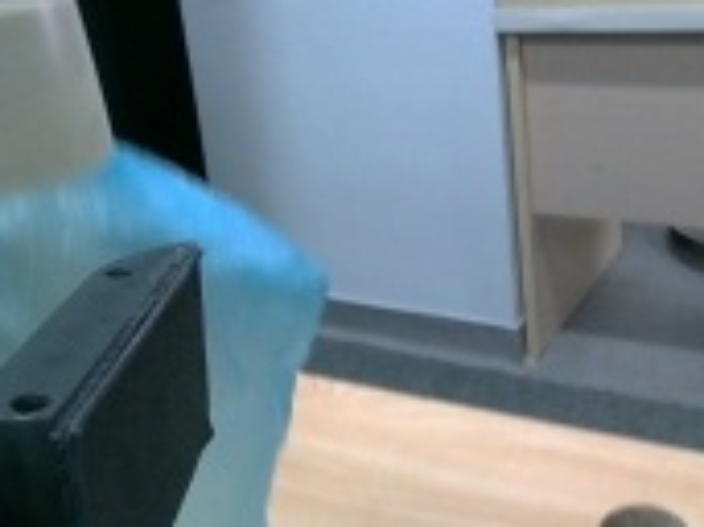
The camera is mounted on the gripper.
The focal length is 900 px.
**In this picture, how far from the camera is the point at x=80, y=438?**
0.2 feet

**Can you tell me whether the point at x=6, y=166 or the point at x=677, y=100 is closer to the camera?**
The point at x=6, y=166

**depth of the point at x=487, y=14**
5.1 feet

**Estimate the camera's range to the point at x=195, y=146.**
5.7 feet

